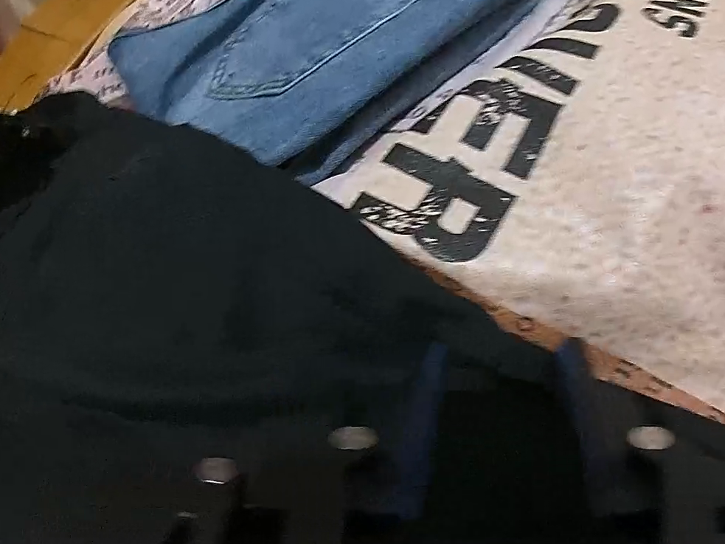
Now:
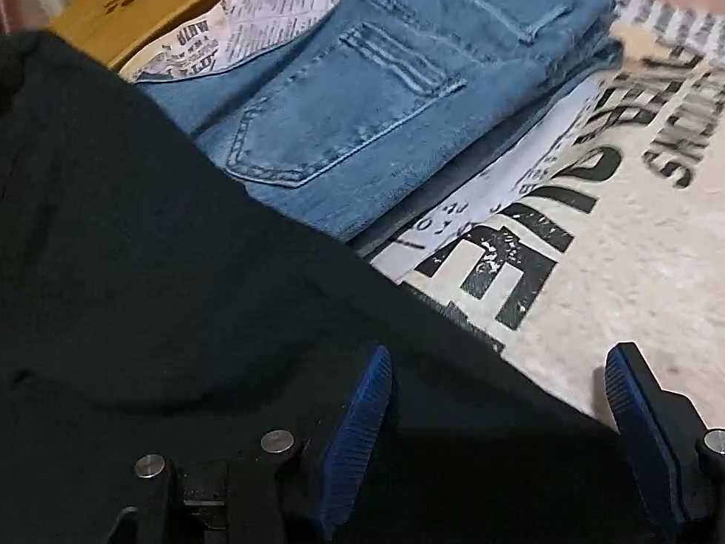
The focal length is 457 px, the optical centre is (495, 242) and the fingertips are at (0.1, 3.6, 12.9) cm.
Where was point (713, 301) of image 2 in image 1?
out of view
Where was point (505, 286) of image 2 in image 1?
[510, 136]
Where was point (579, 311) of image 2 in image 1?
[596, 152]
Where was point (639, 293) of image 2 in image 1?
[661, 130]
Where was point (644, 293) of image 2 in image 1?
[666, 129]
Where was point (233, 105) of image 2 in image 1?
[214, 41]
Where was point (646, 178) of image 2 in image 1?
[650, 29]
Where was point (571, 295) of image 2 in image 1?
[585, 137]
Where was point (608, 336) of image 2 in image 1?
[633, 175]
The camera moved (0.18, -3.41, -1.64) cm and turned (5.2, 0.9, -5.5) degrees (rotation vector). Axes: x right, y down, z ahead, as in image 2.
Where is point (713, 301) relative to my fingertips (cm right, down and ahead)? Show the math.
Same point in image 1: out of view, so can't triangulate
Estimated depth ~ 14.5 cm
Right of the camera ~ 7.6 cm
Down from the camera ~ 2.1 cm
Offset = (right, down, depth) - fingertips = (7.6, 2.1, 14.5) - (0.1, 3.6, 12.9) = (7.5, -1.5, 1.6) cm
Between the fingers? no
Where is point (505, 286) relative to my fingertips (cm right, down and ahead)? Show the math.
Same point in image 1: (510, 136)
Lens distortion: small
With the camera's turn undone = (510, 136) rotated by (-5.2, -0.9, 5.5) degrees = (511, 180)
Disparity in y = 180 - 286 = -106 px
Pixels from centre = 180 - 242 = -62 px
Depth = (focal length * move down - pixels from centre * move ahead) / disparity = (457 * (-3.41) - (-62) * (-1.64)) / (-106) = (-1558.37 - 101.68) / (-106) = -1660.05 / (-106) = 15.7 cm
Right of the camera = (x - centre x) * depth / focal length = (505 - 495) * 15.7 / 457 = 0.3 cm
Down from the camera = (y - centre y) * depth / focal length = (286 - 242) * 15.7 / 457 = 1.5 cm
Offset = (right, down, depth) - fingertips = (0.3, 1.5, 15.7) - (0.1, 3.6, 12.9) = (0.2, -2.1, 2.8) cm
Between the fingers? no
